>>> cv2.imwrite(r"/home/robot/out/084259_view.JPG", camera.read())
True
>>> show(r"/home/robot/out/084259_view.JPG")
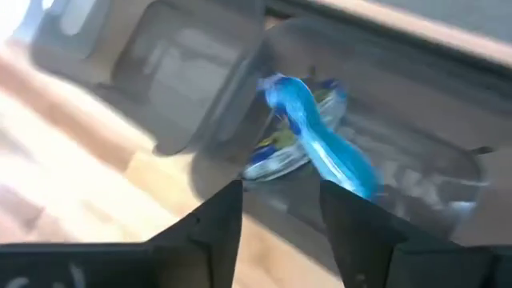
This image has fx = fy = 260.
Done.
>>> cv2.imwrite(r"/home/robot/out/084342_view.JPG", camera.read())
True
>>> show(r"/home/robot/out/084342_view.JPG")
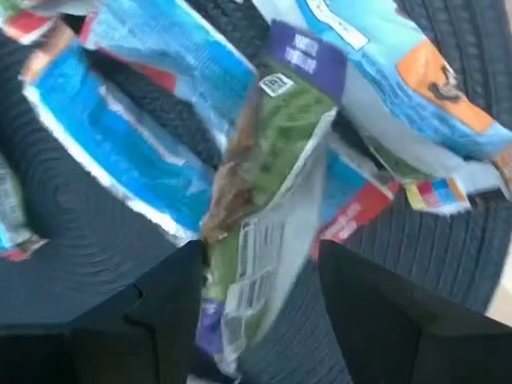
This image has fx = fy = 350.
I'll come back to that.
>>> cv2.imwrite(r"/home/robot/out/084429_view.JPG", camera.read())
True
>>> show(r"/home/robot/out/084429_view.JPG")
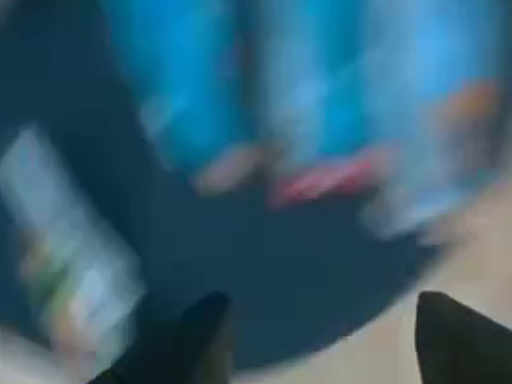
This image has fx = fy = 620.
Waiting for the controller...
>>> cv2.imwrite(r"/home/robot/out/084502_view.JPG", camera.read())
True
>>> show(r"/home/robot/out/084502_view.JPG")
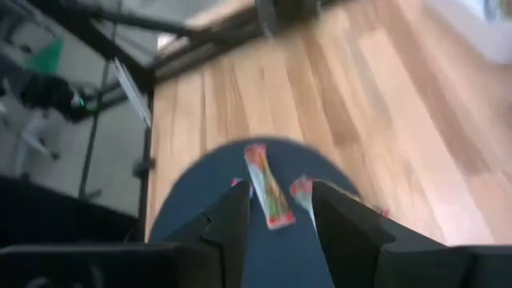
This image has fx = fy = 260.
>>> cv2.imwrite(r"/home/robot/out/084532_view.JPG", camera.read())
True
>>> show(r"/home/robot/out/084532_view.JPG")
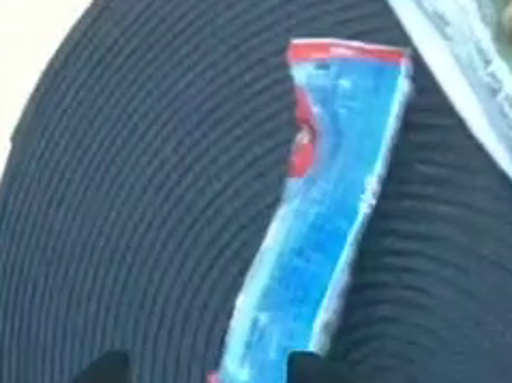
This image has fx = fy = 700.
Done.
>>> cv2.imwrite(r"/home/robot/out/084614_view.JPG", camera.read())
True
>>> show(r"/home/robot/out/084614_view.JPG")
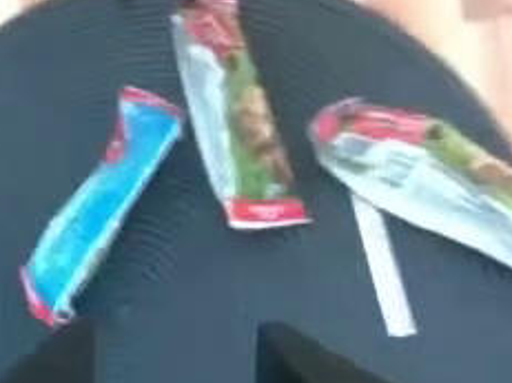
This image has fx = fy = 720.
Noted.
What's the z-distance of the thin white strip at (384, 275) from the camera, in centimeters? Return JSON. {"value_cm": 34}
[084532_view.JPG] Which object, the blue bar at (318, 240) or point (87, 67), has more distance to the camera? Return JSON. {"value": "point (87, 67)"}
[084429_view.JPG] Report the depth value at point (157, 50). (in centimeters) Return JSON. {"value_cm": 24}
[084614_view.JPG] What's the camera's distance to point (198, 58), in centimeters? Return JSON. {"value_cm": 37}
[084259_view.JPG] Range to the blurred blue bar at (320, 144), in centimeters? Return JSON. {"value_cm": 19}
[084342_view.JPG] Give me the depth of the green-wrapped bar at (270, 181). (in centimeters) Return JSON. {"value_cm": 10}
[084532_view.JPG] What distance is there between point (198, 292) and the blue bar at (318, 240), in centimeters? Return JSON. {"value_cm": 6}
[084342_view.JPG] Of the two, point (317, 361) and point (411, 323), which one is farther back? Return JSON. {"value": "point (317, 361)"}
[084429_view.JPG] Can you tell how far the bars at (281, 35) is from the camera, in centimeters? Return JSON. {"value_cm": 23}
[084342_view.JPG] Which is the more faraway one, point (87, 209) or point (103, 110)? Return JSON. {"value": "point (87, 209)"}
